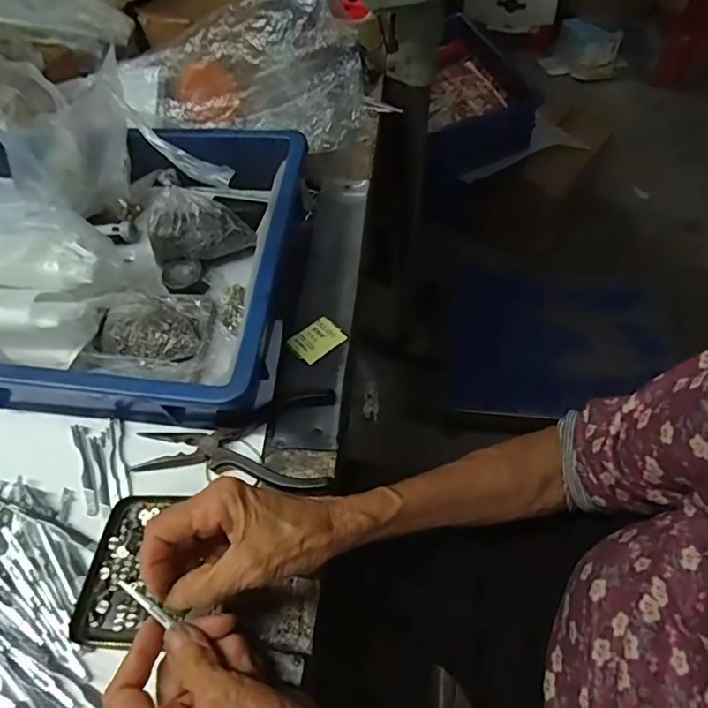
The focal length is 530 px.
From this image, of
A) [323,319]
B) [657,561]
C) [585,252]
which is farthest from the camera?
[585,252]

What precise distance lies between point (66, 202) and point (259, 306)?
0.894ft

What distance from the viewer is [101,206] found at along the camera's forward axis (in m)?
0.560

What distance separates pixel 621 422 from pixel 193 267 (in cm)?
39.0

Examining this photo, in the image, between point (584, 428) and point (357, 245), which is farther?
point (357, 245)

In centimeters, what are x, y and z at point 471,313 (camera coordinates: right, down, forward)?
(25.9, -8.7, 113.9)

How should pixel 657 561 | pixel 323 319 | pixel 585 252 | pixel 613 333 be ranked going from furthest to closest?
pixel 585 252
pixel 613 333
pixel 323 319
pixel 657 561

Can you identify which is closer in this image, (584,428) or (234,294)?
(584,428)

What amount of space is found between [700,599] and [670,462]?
75mm

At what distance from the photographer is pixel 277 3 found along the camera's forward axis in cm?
57.4

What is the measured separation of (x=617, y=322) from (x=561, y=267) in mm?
380

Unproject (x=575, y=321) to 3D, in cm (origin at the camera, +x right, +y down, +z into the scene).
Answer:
(49.3, -7.1, 114.4)

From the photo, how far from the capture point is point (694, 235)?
159.5 cm

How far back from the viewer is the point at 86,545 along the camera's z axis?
1.279 ft

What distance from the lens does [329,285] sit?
0.525 meters

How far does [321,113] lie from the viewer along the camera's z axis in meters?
0.593

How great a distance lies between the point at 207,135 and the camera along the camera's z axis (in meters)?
0.532

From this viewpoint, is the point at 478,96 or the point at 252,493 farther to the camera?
the point at 478,96

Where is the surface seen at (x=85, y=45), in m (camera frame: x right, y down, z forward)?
(-0.367, -0.425, 0.768)

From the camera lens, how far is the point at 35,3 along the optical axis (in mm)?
739

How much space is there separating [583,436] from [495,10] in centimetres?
262.6

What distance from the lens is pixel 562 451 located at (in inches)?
14.76

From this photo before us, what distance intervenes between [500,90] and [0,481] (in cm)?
134.3
